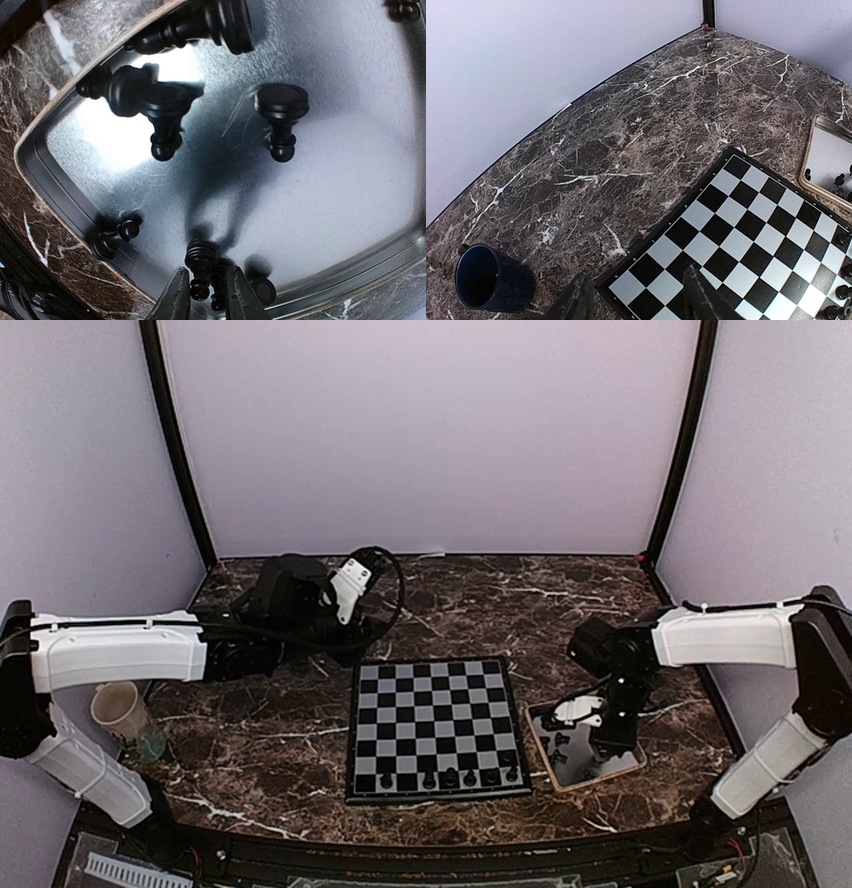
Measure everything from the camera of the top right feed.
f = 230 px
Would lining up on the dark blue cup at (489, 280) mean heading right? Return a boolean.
False
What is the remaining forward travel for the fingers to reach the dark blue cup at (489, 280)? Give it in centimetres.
I'd say 10.8 centimetres.
